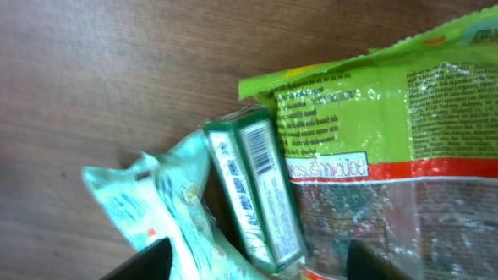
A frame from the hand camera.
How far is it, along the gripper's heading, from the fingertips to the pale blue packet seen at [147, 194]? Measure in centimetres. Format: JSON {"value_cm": 5.4}
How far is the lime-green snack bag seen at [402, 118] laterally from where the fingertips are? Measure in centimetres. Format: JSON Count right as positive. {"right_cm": 6.3}
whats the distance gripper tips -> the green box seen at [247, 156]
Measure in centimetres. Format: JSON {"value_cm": 5.8}
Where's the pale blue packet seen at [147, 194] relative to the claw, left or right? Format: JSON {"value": "left"}
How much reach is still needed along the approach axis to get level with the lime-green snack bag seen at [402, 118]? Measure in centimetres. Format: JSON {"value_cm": 4.3}
